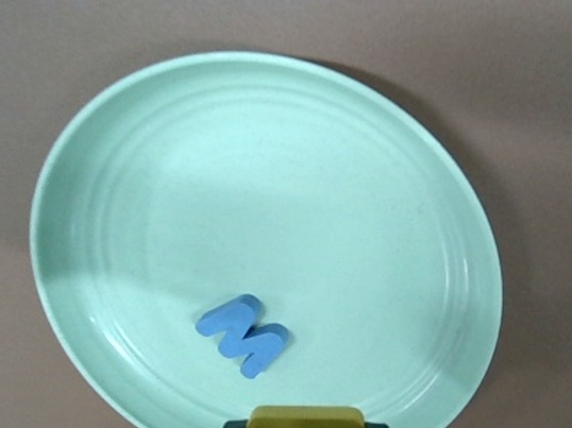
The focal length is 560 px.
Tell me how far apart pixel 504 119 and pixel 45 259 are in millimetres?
200

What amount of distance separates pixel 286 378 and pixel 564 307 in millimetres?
133

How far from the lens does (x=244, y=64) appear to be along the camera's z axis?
8.03 inches

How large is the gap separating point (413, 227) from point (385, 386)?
8.0 centimetres

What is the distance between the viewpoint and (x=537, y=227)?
0.221 metres

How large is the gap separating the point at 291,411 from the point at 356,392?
12.6 centimetres

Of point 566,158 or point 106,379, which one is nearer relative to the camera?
point 566,158

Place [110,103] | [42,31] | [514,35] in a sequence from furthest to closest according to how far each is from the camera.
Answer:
[42,31] > [110,103] > [514,35]

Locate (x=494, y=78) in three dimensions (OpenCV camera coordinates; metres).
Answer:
(0.078, -0.050, 0.206)

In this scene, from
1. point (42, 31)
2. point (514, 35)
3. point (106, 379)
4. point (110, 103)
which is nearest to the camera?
point (514, 35)

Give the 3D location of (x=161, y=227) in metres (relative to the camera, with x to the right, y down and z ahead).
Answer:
(-0.055, 0.007, 0.259)

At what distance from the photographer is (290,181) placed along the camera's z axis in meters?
0.236

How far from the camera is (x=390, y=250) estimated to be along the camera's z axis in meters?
0.236

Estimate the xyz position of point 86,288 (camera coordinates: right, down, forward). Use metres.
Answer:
(-0.092, 0.035, 0.268)

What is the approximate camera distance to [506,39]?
0.201 meters

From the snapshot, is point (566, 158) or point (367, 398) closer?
point (566, 158)

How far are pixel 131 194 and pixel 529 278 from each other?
17.7cm

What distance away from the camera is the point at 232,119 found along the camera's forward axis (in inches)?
9.13

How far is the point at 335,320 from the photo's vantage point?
0.254 m

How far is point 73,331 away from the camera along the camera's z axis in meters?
0.267

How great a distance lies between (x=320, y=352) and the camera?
262 millimetres

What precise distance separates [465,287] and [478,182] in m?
0.043
